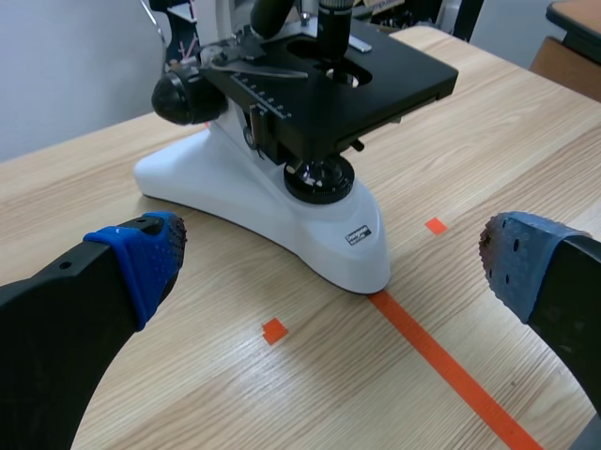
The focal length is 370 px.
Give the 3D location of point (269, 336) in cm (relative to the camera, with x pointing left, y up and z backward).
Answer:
(3.0, -9.3, -32.7)

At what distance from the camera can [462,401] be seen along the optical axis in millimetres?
294

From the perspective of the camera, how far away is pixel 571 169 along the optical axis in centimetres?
48.7

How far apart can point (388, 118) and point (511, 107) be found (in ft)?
1.512

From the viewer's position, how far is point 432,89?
0.815 ft

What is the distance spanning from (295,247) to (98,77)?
1273 mm

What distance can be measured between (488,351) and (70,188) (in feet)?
1.582

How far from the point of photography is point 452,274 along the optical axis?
37.3 cm

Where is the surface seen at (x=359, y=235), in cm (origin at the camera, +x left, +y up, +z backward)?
(-4.9, -0.4, -32.9)

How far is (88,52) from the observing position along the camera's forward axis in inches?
47.13

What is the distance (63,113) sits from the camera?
3.847 ft

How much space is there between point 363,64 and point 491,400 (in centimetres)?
28.1

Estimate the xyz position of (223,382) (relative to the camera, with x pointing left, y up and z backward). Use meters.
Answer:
(0.066, -0.123, -0.300)

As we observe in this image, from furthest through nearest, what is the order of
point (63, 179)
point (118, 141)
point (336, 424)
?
point (118, 141) → point (63, 179) → point (336, 424)

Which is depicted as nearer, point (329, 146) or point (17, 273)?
point (329, 146)

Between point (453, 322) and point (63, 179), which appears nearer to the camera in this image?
point (453, 322)

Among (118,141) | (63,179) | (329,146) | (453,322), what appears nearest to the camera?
(329,146)

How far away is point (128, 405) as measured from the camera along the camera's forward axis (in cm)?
28.6

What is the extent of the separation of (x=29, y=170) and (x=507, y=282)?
54.2 centimetres

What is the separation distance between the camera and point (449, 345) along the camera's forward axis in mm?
325

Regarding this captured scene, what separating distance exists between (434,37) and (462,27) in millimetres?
934

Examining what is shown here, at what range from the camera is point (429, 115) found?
22.01 inches

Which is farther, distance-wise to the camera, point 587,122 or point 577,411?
point 587,122
